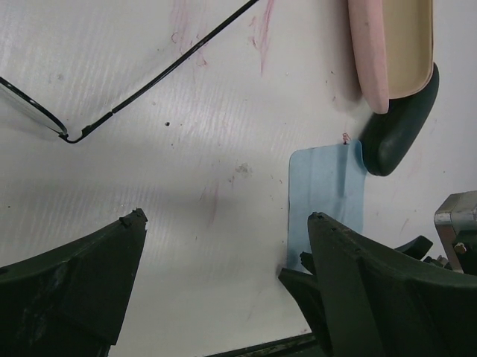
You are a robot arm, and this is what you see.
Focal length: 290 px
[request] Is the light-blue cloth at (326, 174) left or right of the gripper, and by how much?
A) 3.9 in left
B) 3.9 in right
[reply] B) 3.9 in right
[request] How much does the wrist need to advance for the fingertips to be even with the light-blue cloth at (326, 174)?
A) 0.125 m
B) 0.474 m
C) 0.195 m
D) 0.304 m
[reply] A) 0.125 m
